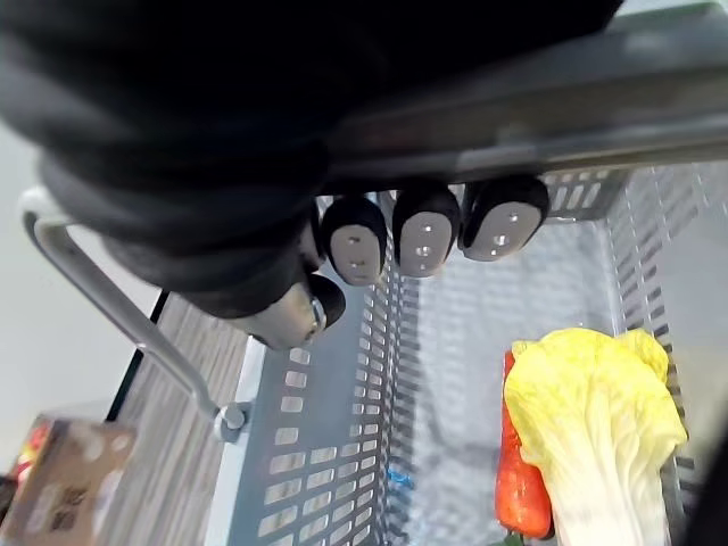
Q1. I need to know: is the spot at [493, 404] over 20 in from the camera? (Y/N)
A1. N

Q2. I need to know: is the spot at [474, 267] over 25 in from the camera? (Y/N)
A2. N

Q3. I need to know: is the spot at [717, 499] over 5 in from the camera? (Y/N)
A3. Y

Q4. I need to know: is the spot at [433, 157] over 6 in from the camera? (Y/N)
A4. N

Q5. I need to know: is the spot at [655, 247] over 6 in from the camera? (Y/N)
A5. Y

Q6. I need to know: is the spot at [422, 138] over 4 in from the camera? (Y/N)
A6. N

